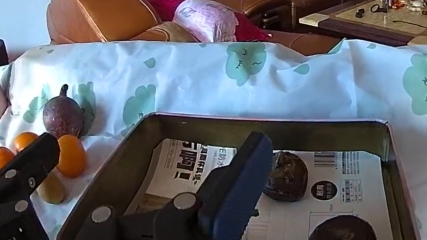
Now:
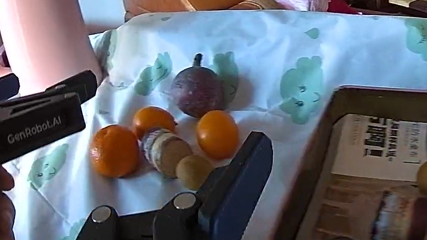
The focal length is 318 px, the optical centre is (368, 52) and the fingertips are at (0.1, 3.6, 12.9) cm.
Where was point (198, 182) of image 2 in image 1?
[50, 196]
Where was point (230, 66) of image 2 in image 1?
[90, 95]
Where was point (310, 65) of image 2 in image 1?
[146, 93]
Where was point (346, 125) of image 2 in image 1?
[164, 149]
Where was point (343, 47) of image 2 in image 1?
[171, 75]
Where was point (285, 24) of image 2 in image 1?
[131, 55]
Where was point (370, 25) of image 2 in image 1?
[197, 52]
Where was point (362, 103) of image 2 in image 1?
[173, 129]
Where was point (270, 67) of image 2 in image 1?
[116, 96]
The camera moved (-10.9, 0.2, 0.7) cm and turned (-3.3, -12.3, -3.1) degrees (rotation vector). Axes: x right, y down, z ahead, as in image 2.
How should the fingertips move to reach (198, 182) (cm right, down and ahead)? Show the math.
In image 1: (50, 196)
Lens distortion: too large to triangulate
Depth ~ 18.5 cm
Right of the camera ~ -11.8 cm
Down from the camera ~ 9.0 cm
From the fingertips = (right, down, depth) - fingertips = (-11.8, 9.0, 18.5) - (0.1, 3.6, 12.9) = (-11.9, 5.4, 5.6) cm
Between the fingers? no
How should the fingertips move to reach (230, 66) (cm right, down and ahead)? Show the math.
In image 1: (90, 95)
Lens distortion: too large to triangulate
Depth ~ 30.6 cm
Right of the camera ~ -14.2 cm
Down from the camera ~ 1.4 cm
From the fingertips = (right, down, depth) - fingertips = (-14.2, 1.4, 30.6) - (0.1, 3.6, 12.9) = (-14.3, -2.2, 17.7) cm
Between the fingers? no
